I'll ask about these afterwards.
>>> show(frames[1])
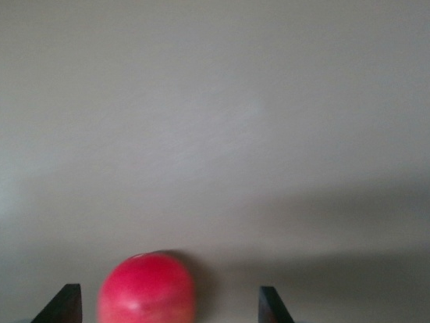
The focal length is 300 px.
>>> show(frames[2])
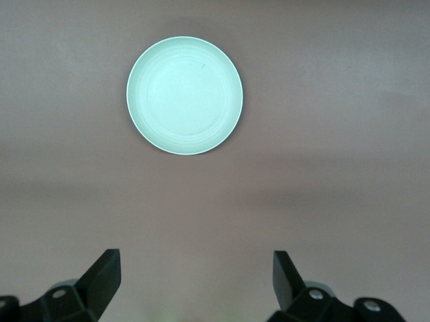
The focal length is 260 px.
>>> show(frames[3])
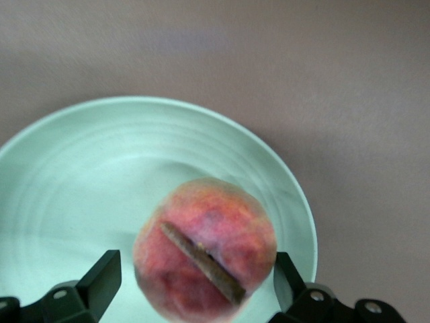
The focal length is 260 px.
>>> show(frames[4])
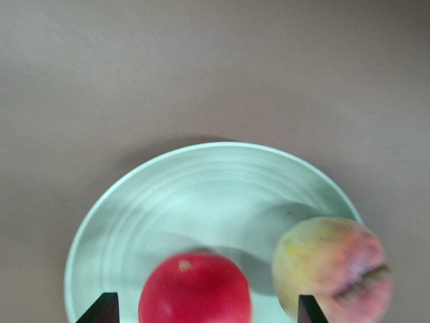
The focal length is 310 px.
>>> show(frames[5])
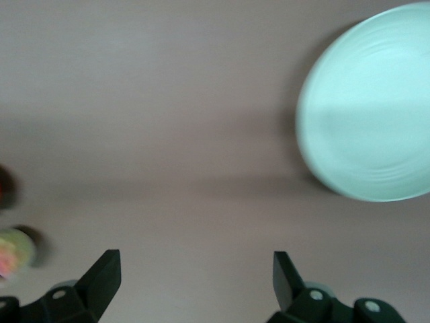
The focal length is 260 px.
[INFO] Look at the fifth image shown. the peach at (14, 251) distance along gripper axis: 19.6 cm.
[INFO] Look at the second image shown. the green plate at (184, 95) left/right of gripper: Left.
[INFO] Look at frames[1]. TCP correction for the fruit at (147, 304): 2.0 cm left, 2.9 cm down.
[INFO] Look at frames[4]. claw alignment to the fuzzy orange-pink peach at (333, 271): 7.3 cm right, 0.8 cm up.
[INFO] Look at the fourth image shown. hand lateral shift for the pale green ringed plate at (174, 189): 2.9 cm left.
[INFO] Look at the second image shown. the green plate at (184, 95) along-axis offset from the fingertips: 38.3 cm.
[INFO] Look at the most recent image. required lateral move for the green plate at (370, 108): Right.
